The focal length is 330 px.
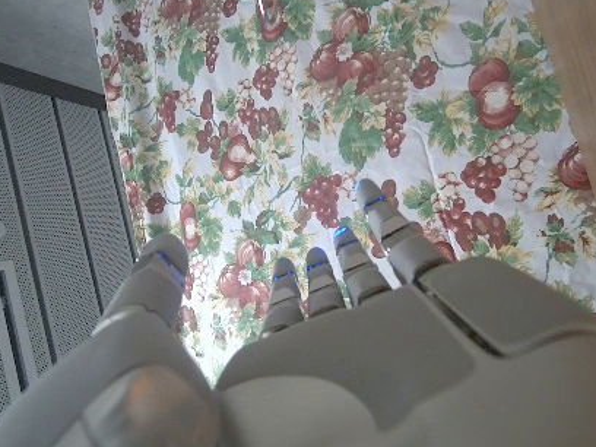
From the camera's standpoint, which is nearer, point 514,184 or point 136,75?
point 514,184

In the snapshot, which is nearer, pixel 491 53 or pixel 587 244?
pixel 587 244

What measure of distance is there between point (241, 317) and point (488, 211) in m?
0.467

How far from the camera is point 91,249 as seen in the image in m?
1.361

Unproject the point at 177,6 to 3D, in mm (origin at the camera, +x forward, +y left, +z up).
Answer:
(742, 263, 438)

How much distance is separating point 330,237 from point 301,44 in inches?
12.93

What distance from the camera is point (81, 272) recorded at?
1.301 m

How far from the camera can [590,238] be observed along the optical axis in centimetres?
42.4

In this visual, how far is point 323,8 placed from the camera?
0.586 meters

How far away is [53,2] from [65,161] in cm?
52.8

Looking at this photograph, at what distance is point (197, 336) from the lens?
27.24 inches

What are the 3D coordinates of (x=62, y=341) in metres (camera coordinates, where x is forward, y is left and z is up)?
(1.183, 0.822, -0.380)

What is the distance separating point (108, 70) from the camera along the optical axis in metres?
0.834

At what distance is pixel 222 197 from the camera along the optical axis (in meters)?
0.673

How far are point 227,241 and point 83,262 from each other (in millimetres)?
959

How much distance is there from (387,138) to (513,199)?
20.4cm

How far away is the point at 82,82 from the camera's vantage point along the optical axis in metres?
1.547

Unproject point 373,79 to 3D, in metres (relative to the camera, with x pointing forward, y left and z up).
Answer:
(0.544, -0.127, 0.220)

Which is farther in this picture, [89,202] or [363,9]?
[89,202]

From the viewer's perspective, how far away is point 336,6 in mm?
575

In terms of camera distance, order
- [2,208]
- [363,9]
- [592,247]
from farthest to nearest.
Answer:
[2,208], [363,9], [592,247]

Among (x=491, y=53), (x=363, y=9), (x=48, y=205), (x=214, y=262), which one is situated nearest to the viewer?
(x=491, y=53)

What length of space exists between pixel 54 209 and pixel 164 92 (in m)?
0.855
